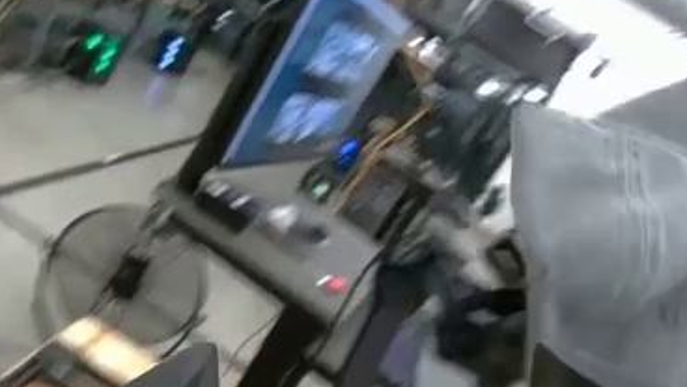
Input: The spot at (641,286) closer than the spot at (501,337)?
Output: Yes
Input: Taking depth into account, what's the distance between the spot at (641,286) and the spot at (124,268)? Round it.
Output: 203 cm
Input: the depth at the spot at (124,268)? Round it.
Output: 206 cm
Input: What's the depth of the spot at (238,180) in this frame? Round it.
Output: 138 cm
